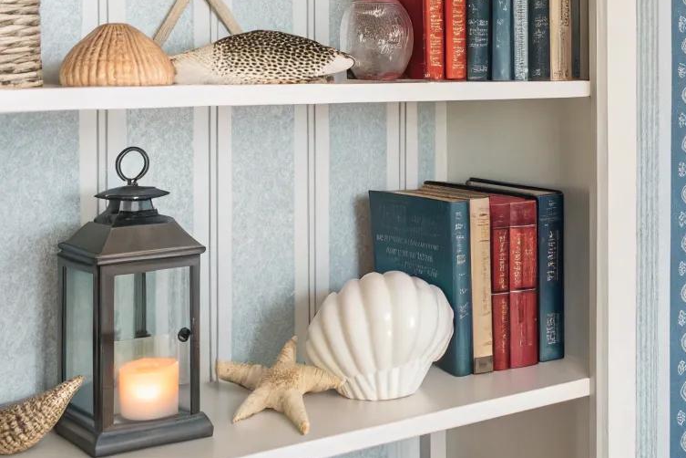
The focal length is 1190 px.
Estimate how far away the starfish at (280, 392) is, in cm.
146.9
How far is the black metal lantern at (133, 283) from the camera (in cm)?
136.3
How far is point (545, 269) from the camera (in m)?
1.665
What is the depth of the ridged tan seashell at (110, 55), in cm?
128.6
